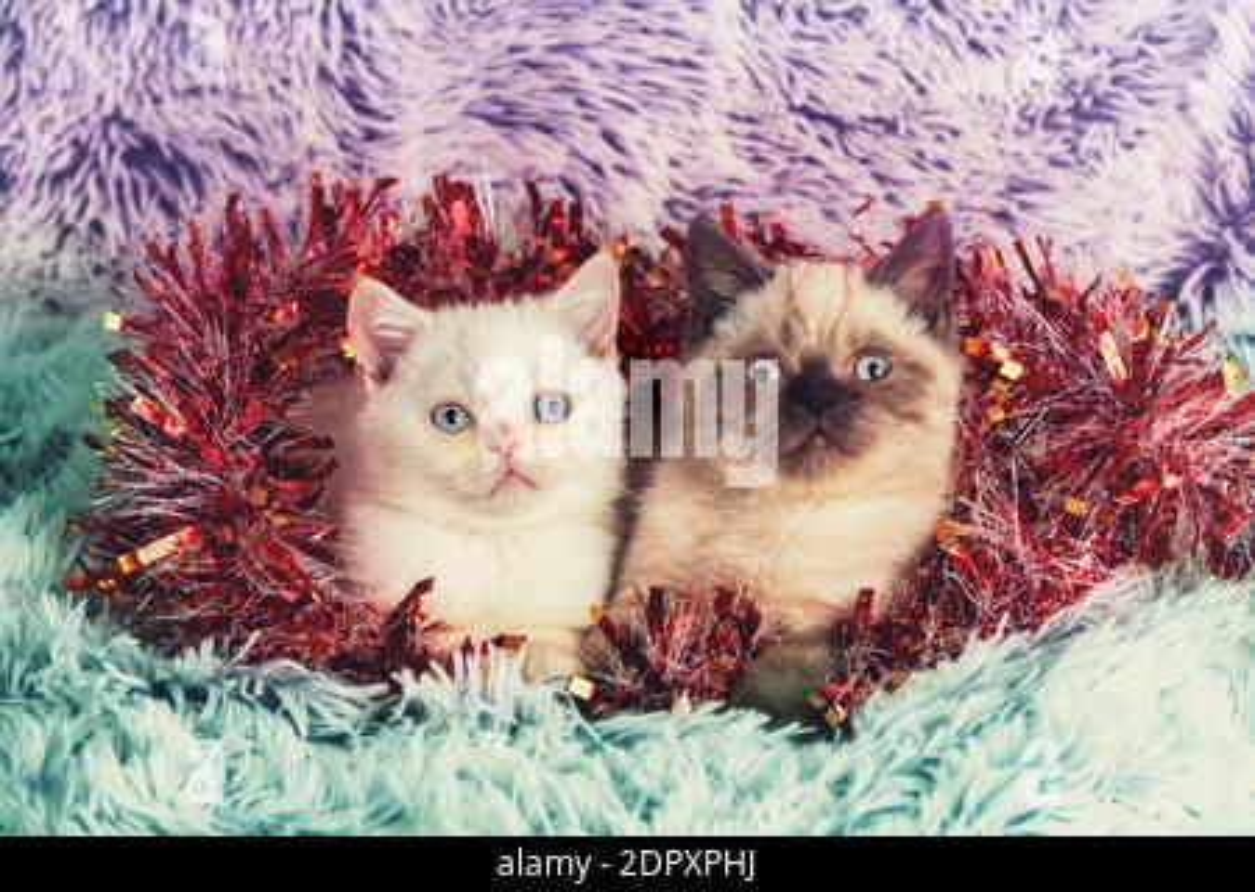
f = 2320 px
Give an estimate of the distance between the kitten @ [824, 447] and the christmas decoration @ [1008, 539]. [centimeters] 6.3 cm
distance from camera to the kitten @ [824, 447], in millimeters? 717 mm
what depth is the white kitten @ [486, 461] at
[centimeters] 71.2 cm
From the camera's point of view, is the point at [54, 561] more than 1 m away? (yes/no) no
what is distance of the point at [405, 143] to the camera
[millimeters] 772 mm
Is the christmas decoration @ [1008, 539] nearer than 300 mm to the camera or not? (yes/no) no
